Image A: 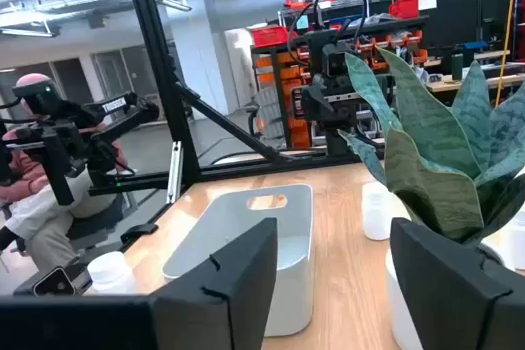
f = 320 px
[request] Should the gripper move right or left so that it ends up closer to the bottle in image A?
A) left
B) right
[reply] A) left
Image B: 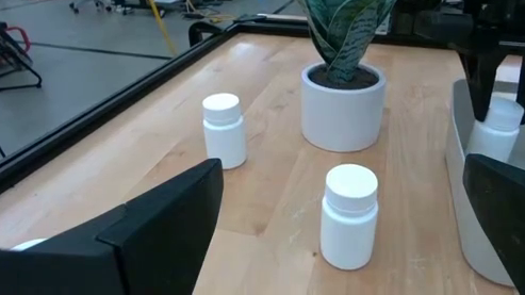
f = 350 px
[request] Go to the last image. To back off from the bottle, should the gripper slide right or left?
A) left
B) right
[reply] A) left
